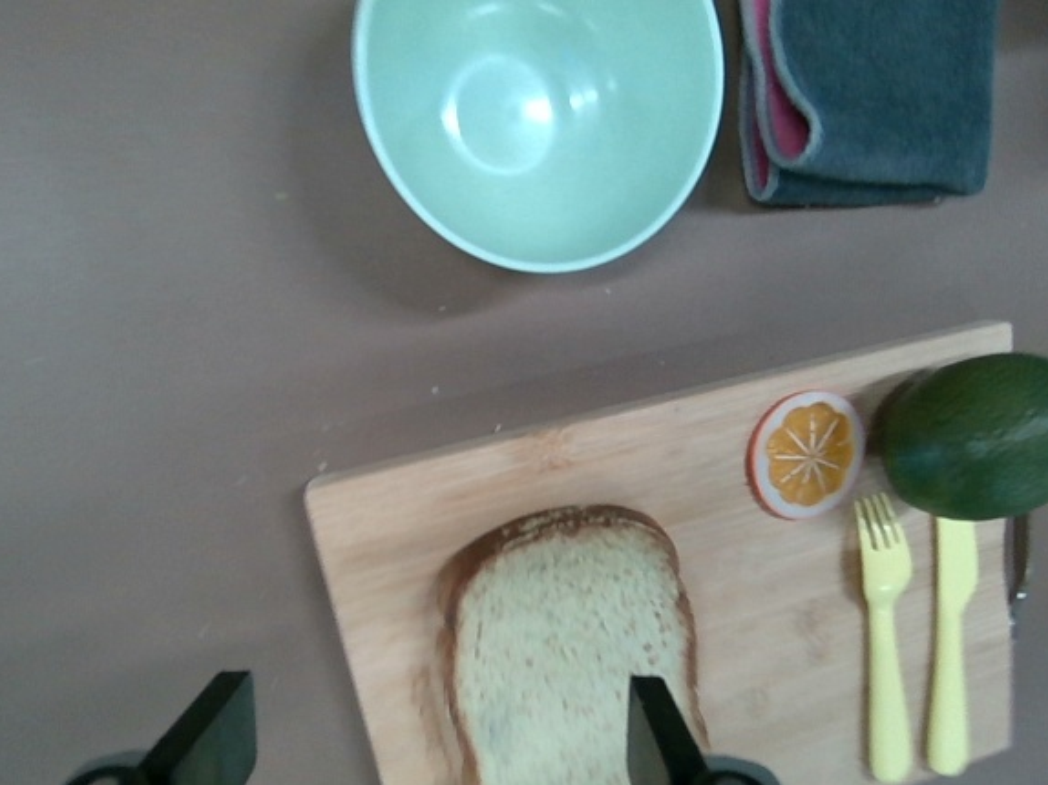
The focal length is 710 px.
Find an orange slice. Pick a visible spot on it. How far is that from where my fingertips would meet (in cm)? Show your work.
Where the fingertips would meet: at (447, 698), depth ~ 16.4 cm
Orange slice: at (804, 455), depth ~ 31.3 cm
Ahead = object depth - fingertip depth = 31.3 - 16.4 = 14.9 cm
Right of the fingertips ~ 14.9 cm
Down from the fingertips ~ -5.3 cm
Straight-line distance = sqrt(ahead**2 + right**2 + down**2) = sqrt(14.9**2 + 14.9**2 + (-5.3)**2) = 21.7 cm
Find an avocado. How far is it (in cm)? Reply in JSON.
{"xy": [981, 433], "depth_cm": 27.2}
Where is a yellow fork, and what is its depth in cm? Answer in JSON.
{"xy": [890, 639], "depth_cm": 34.6}
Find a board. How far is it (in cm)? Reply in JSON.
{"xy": [437, 736], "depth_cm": 30.8}
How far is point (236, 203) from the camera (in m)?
0.260
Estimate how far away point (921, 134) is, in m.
0.286
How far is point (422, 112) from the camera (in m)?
0.247
